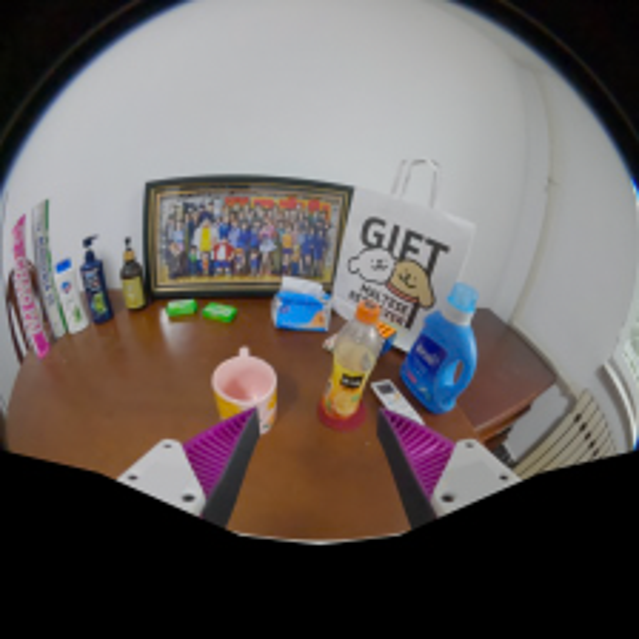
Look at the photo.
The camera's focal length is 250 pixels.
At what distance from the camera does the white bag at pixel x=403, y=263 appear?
537 millimeters.
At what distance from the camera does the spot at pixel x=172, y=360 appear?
454 millimeters.
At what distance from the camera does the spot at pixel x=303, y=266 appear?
742 millimeters.
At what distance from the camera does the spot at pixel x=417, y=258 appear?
508 millimeters.
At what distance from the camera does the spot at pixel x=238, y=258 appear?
670 millimeters.
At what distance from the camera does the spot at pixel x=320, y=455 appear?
346 millimeters.
